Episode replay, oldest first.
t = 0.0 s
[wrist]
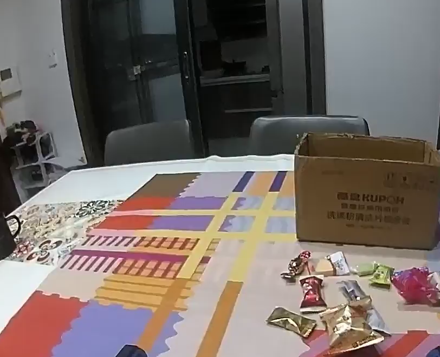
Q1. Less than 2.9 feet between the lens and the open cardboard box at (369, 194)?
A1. yes

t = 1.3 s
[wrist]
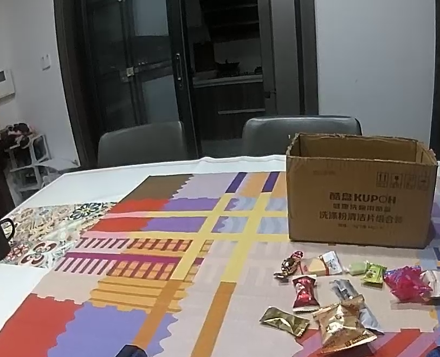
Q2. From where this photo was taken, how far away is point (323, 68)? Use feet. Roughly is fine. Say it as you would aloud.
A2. five feet

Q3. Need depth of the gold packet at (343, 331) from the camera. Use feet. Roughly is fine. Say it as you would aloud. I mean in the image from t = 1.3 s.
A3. one foot

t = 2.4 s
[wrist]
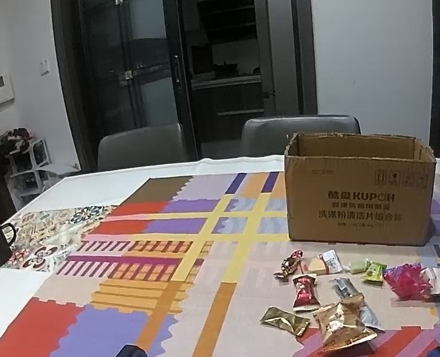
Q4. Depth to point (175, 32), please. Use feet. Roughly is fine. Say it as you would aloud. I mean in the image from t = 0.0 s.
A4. six feet

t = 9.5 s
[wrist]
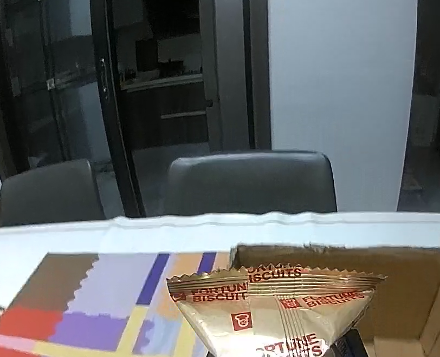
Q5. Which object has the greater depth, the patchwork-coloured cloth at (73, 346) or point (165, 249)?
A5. point (165, 249)

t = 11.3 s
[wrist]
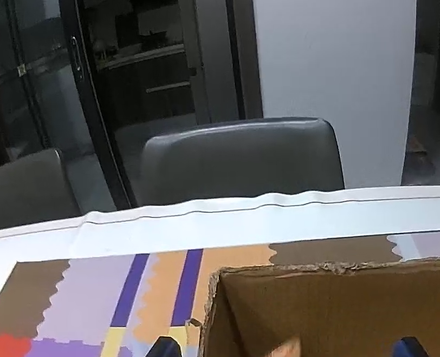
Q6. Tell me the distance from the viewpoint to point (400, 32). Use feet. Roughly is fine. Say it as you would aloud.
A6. three feet

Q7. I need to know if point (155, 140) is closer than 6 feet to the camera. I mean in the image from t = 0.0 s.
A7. yes

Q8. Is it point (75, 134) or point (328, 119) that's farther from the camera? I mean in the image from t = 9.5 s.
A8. point (75, 134)

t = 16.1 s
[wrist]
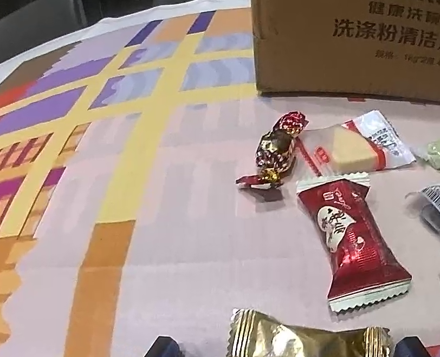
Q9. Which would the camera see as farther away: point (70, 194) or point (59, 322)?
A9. point (70, 194)

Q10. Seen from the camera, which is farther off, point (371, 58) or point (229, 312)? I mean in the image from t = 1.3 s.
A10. point (371, 58)

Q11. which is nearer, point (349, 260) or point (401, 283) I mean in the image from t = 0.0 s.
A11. point (401, 283)

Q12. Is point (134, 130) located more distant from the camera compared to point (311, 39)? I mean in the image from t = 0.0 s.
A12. no

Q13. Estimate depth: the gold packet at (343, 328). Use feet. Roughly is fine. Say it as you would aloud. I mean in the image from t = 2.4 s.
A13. one foot

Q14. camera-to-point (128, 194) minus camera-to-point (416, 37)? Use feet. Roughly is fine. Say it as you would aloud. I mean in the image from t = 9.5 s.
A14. two feet

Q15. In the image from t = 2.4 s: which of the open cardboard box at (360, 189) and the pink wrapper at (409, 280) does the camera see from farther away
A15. the open cardboard box

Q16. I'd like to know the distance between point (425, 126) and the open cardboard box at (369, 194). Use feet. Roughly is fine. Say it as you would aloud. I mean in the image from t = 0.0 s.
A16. four feet

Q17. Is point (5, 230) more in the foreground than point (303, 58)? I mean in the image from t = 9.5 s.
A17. yes

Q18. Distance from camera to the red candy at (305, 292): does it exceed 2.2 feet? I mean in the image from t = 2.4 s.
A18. no

